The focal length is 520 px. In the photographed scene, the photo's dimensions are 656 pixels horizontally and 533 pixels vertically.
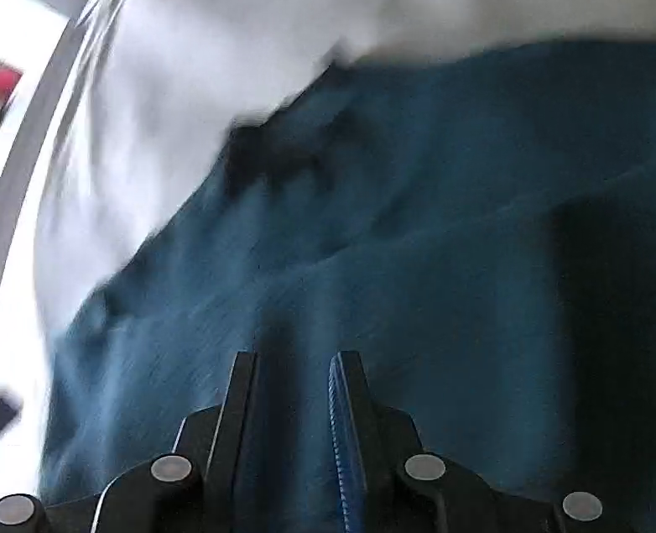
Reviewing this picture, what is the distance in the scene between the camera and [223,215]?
31.8 cm

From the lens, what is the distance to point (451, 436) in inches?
6.92

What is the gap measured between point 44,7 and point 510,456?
223.0cm

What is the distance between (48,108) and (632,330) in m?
1.940

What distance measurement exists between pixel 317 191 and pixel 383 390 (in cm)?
11.5

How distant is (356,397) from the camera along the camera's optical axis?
0.331 feet

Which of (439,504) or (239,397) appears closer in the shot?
(439,504)

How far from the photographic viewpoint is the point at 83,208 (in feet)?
1.716

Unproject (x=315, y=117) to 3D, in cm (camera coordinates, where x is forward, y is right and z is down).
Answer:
(28.1, -0.6, -8.3)

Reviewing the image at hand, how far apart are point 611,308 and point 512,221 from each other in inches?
2.12

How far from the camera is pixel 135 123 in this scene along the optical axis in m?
0.505

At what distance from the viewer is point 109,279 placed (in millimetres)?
395

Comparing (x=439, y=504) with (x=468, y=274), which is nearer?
(x=439, y=504)

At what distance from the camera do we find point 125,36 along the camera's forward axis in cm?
70.0

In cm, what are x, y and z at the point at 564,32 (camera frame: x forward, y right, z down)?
(20.4, 11.1, -10.6)

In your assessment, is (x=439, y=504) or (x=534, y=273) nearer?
(x=439, y=504)

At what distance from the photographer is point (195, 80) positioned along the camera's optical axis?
44.3cm
